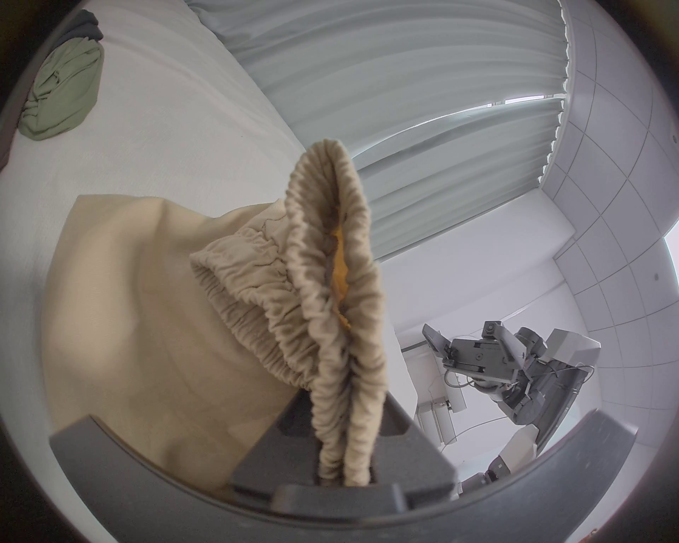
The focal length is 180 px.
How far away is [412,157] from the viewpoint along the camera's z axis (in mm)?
1138

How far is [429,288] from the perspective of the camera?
6.373 ft

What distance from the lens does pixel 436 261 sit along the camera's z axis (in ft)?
6.461

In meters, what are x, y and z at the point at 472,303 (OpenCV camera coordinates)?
(1.840, 0.431, 2.171)

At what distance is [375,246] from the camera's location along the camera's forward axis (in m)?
1.976

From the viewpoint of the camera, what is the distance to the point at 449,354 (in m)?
0.239

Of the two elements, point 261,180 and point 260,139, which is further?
point 260,139

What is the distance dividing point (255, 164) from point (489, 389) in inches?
22.13

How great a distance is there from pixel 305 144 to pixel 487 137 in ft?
4.630

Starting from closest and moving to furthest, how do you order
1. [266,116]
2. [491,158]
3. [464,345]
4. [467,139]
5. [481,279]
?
[464,345]
[266,116]
[467,139]
[491,158]
[481,279]

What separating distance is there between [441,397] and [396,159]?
2732mm

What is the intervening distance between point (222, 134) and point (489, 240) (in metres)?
2.469

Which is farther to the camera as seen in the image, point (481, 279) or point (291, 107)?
point (481, 279)

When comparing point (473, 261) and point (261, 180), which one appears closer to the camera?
point (261, 180)

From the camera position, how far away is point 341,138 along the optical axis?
0.984 meters

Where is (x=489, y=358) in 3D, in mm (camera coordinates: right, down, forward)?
(195, 114, 183)

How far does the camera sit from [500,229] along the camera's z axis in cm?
171.0

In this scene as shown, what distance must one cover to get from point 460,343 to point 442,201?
1772mm

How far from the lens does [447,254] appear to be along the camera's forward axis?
6.332 ft

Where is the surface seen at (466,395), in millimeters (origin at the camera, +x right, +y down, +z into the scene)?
(1508, 1473, 1639)

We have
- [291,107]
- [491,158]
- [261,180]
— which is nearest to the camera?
[261,180]

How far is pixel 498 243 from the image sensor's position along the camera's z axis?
168.6cm

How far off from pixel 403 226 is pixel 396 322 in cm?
106.1
